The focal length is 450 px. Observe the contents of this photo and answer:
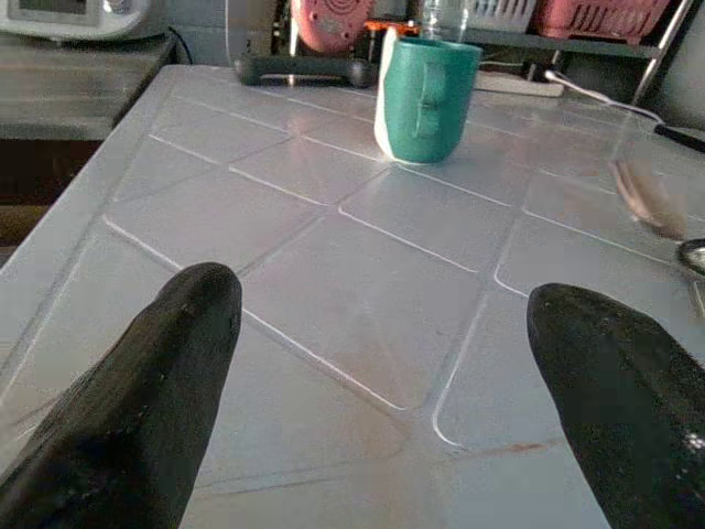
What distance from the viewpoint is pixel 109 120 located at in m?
0.386

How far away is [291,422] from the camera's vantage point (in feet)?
0.468

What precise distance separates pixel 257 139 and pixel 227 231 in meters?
0.162

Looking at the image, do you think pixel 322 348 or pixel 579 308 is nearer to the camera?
pixel 579 308

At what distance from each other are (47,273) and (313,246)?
0.400 feet

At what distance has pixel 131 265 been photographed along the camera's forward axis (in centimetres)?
20.9

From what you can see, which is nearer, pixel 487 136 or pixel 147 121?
pixel 147 121

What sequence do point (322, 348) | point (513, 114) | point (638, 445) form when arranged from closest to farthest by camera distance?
point (638, 445), point (322, 348), point (513, 114)

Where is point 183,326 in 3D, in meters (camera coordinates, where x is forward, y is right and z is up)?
(0.072, -0.028, -0.010)

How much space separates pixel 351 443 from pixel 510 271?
143 mm

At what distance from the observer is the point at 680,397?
0.202 ft

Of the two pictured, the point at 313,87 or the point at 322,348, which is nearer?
the point at 322,348

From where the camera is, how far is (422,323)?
0.195 meters

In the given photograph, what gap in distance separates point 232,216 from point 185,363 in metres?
0.200

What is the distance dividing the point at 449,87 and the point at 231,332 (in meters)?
0.280

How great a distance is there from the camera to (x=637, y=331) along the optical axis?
0.074 meters

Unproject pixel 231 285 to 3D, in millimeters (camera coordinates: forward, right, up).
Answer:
(95, -26, -5)

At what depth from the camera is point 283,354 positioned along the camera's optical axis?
0.556ft

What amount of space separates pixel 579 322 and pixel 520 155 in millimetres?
374

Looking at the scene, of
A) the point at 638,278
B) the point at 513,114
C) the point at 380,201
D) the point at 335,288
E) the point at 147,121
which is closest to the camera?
the point at 335,288

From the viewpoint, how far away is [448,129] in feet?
1.131

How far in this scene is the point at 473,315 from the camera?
20.4cm

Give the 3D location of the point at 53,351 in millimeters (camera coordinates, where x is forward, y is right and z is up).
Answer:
(159, -108, -31)
